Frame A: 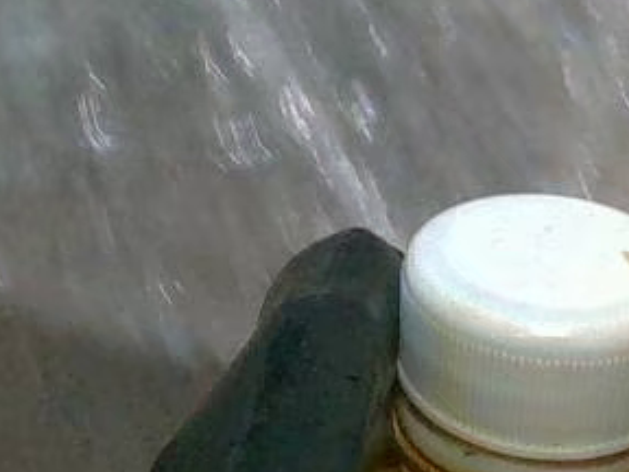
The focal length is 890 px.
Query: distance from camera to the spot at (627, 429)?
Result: 72 mm
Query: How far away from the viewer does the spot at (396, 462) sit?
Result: 77 mm
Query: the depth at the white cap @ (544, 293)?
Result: 73 mm
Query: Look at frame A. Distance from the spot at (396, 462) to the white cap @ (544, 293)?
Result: 19 mm
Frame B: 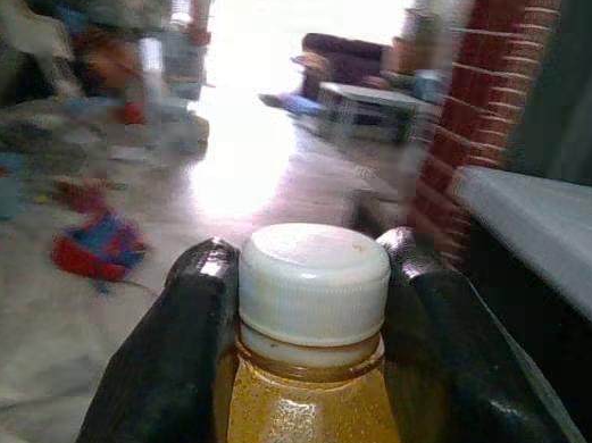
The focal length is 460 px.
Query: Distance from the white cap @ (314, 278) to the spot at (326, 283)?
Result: 2 mm
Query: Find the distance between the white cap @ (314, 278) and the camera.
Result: 76 mm
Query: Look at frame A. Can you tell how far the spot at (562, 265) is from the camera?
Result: 77 mm
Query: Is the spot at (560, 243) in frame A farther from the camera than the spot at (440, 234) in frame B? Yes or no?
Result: no
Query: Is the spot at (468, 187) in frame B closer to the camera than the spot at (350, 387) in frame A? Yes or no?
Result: no
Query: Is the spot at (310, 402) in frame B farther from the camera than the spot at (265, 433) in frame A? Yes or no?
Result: yes
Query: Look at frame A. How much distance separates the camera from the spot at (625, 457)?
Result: 73 mm
